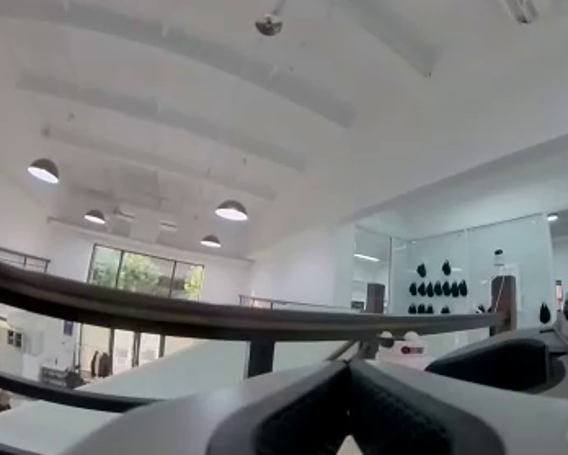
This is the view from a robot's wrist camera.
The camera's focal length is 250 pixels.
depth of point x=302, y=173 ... 502.0 cm
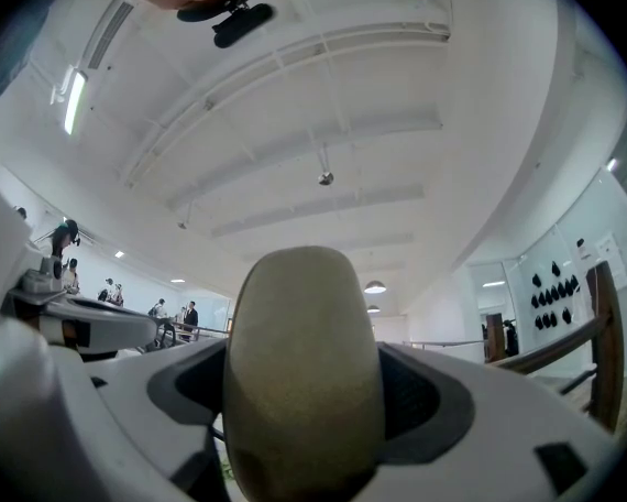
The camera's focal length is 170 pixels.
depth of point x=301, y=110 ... 192.4 cm
